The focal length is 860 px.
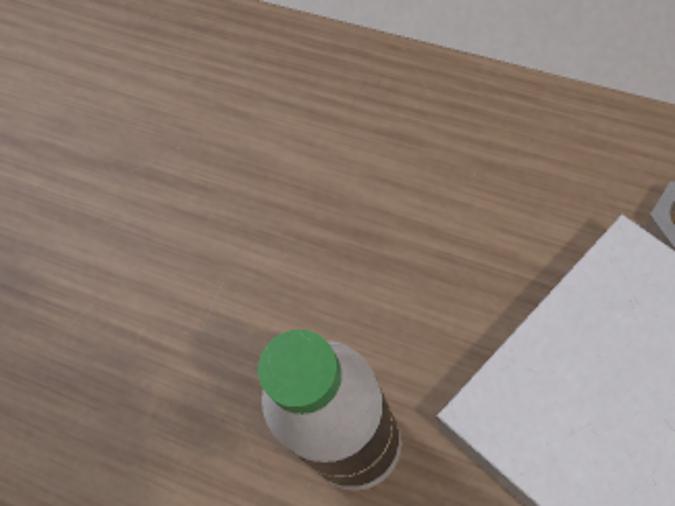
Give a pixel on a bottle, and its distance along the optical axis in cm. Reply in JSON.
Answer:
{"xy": [329, 409], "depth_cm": 33.3}

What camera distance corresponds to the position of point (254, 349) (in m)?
0.49

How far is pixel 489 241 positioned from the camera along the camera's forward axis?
1.629ft

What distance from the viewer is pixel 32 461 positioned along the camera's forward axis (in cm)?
48.8

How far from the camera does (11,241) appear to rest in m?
0.55

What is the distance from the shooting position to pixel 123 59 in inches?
23.19

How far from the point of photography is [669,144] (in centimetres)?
50.2

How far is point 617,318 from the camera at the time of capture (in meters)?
0.43
